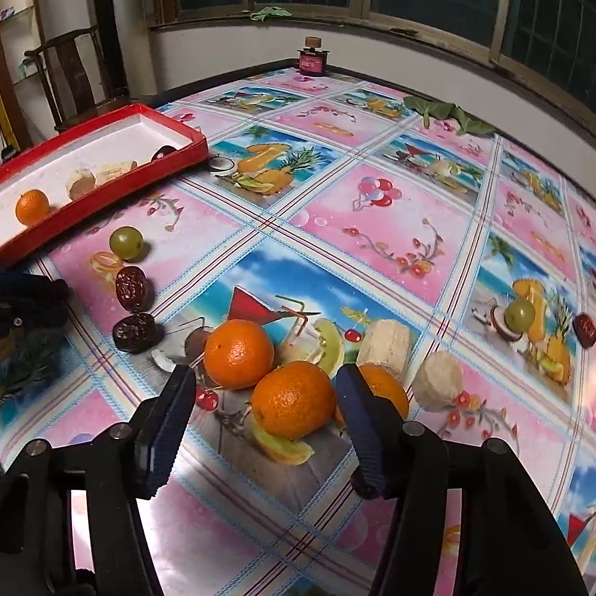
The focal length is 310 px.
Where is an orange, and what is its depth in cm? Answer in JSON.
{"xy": [238, 353], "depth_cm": 13.6}
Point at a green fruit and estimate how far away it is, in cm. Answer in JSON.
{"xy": [125, 243], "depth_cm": 19.4}
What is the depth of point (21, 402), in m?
0.135
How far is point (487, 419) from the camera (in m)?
0.134
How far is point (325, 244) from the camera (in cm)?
21.3
